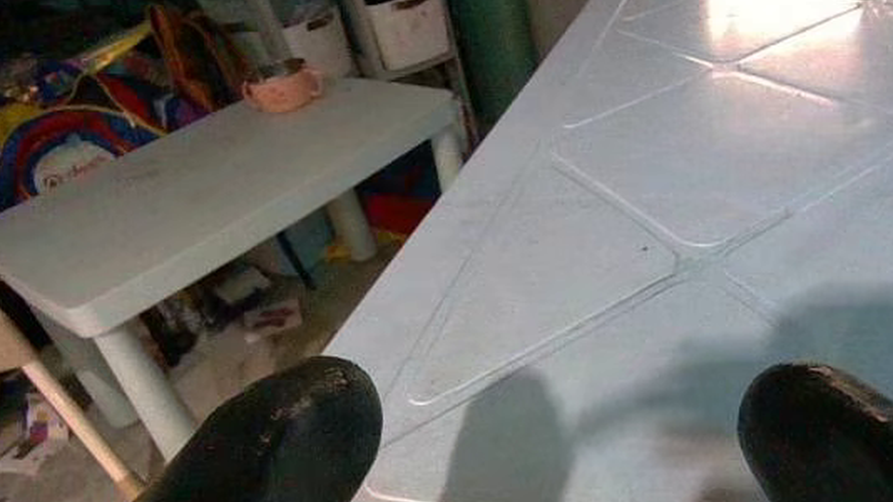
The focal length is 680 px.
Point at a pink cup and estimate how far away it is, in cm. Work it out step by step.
Position in the image: (283, 86)
Edge pixels: (244, 97), (319, 76)
Size in pixels = sqrt((319 - 244)**2 + (97 - 76)**2) = 78 px
Real size ~ 13.2 cm
Distance from the camera = focal length * real size / size in pixels = 680 * 13.2 / 78 = 115.1 cm
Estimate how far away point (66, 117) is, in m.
1.080
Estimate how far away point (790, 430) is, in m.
0.089
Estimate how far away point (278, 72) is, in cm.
111.9
